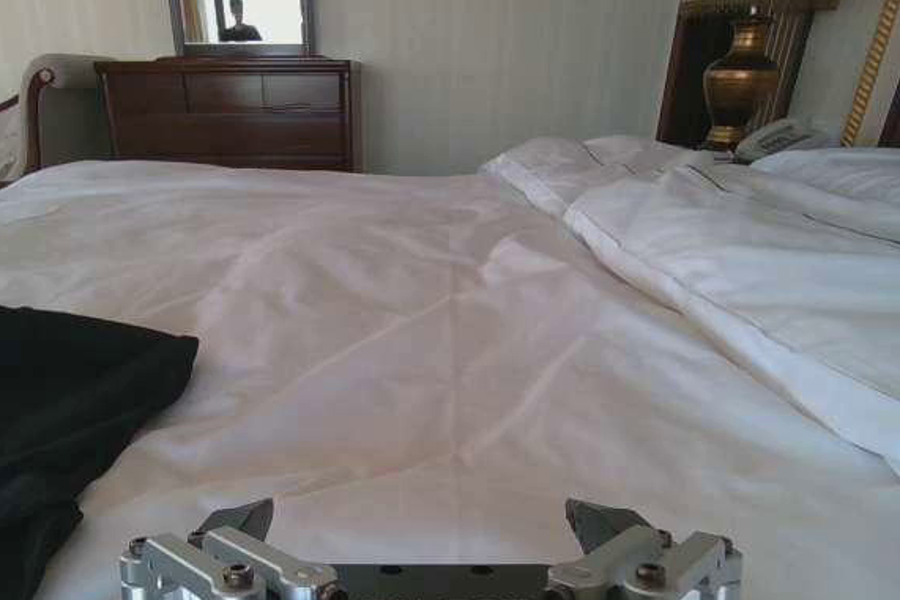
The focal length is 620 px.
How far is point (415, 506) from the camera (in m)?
0.336
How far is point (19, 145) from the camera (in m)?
2.709
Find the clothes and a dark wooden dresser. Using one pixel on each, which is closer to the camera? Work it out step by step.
Clothes: pixel (5, 414), depth ≈ 44.1 cm
Dark wooden dresser: pixel (229, 115), depth ≈ 281.3 cm
Compare the depths: 44.1 < 281.3
Answer: clothes
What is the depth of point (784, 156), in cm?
135.3
